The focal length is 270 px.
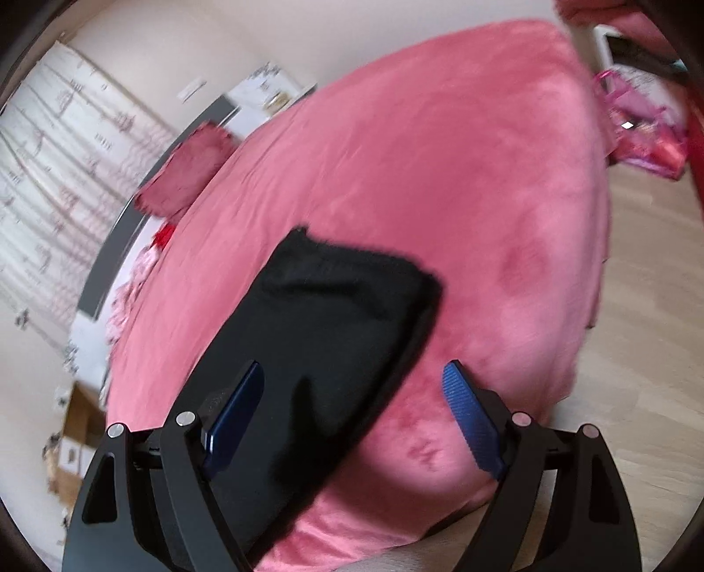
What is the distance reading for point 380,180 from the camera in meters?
0.237

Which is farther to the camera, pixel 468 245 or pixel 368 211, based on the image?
pixel 368 211

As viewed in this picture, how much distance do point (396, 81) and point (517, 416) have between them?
0.540 m

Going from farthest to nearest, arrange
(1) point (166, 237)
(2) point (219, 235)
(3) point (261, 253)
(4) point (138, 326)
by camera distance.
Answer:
1. (1) point (166, 237)
2. (4) point (138, 326)
3. (2) point (219, 235)
4. (3) point (261, 253)

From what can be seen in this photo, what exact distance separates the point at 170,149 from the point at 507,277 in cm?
206.8

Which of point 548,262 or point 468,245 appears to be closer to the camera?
point 548,262

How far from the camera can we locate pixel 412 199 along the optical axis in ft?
0.654

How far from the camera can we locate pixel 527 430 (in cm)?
6.3

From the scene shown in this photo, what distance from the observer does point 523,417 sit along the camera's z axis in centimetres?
6.9

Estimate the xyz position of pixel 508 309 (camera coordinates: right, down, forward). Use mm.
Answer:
(76, 7, 115)

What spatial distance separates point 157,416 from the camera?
0.287m

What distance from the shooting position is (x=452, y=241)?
157 mm

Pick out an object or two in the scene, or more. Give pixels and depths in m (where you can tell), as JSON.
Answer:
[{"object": "pink bag", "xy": [643, 123]}, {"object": "pants", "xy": [335, 308]}, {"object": "bed", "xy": [440, 154], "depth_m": 0.207}]

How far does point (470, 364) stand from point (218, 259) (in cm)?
39.5

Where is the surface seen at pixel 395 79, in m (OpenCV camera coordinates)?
(0.083, -0.409, 0.391)

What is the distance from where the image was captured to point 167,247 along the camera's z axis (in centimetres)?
109.9

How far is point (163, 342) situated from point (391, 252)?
44.7 cm

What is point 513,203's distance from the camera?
140 millimetres
